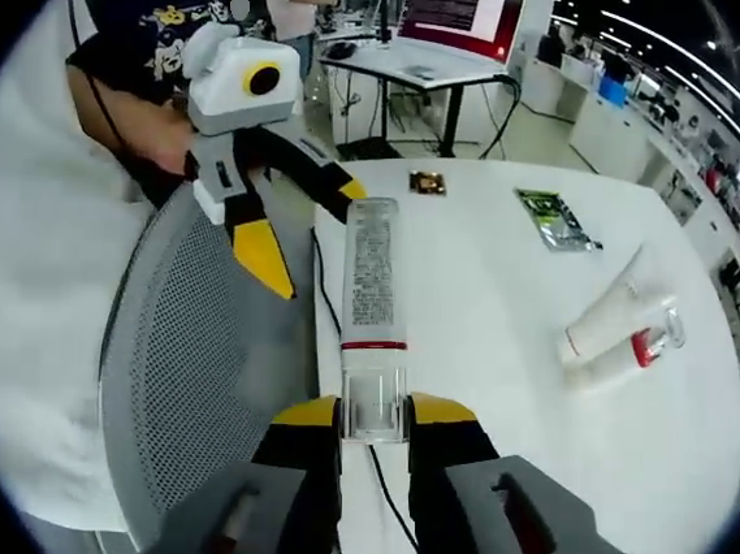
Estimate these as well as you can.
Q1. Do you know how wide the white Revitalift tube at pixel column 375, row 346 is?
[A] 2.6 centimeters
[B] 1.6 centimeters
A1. [A]

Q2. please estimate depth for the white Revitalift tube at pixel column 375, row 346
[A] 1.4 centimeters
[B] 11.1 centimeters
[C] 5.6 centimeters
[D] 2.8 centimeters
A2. [B]

